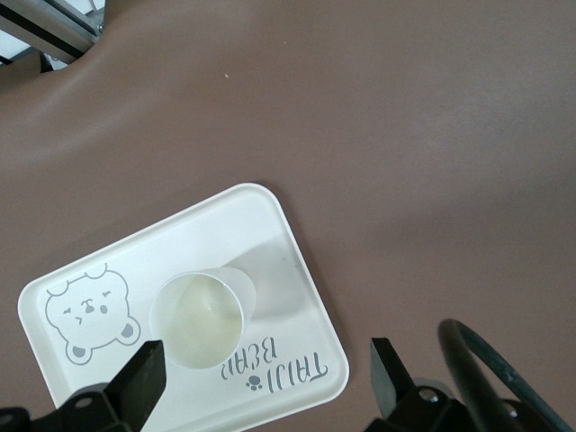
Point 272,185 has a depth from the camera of 337 mm.
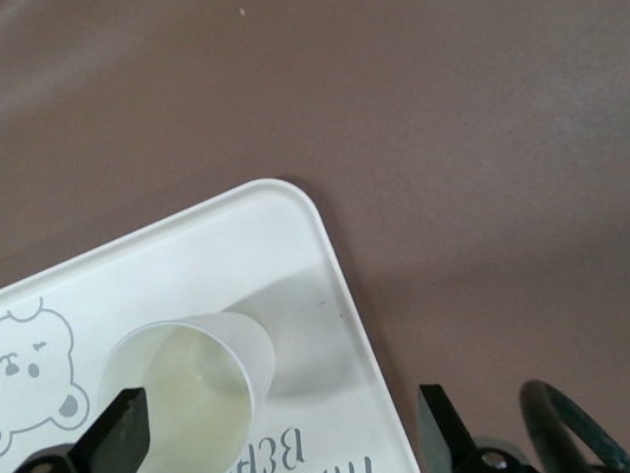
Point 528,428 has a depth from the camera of 107 mm.
